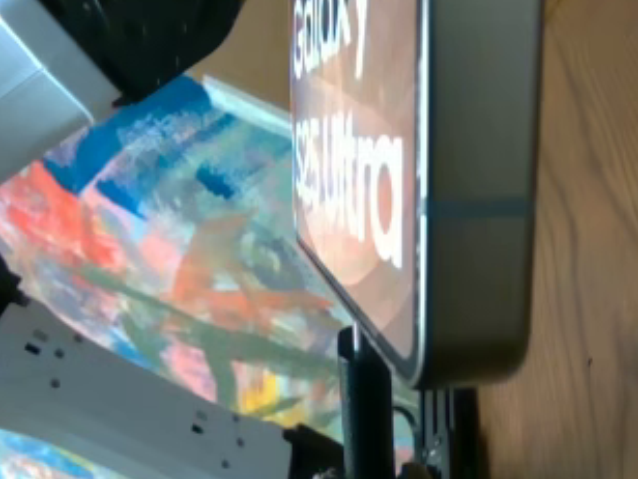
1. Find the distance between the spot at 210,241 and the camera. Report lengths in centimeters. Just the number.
107.7
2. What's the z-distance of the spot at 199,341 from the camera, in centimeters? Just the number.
122.1
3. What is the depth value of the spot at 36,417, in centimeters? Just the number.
37.1
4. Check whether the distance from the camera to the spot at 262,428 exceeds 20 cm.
yes
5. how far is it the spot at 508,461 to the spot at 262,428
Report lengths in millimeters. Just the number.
191
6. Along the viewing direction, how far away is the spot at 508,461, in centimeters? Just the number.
48.5
